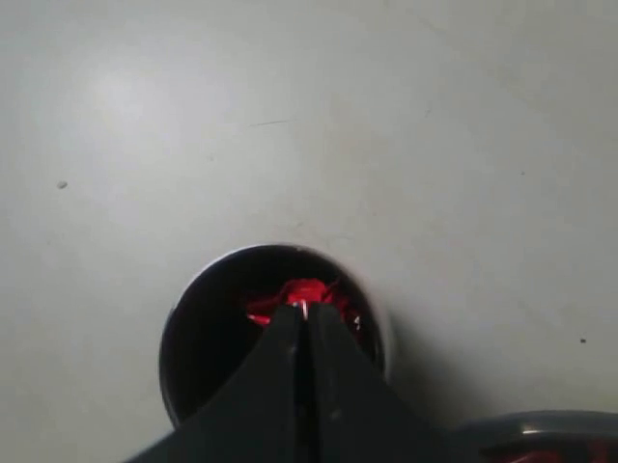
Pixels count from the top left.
Prompt: Could you check if pixel (16, 237) is closer to the camera than 0.2 metres? True or false?
Response: False

Prompt: Kindly provide the distance between pixel (16, 237) and pixel (613, 117).
Response: 0.296 metres

Prompt: Work out how far pixel (613, 117) is from the camera's viewpoint.
Response: 0.217 metres

Prompt: Is pixel (443, 250) nearer the camera than pixel (95, 182), or is it the reverse?
Response: Pixel (443, 250)

Prompt: Tell me the distance between the camera and pixel (180, 377).
Response: 0.144 metres

Prompt: What is the Euclidean distance between pixel (95, 182) and pixel (180, 377)?
Response: 0.145 metres

Prompt: Find the distance between pixel (221, 164) and the camera.
Response: 0.242 metres

Prompt: What distance separates pixel (119, 323) from the camera?
Response: 0.229 metres

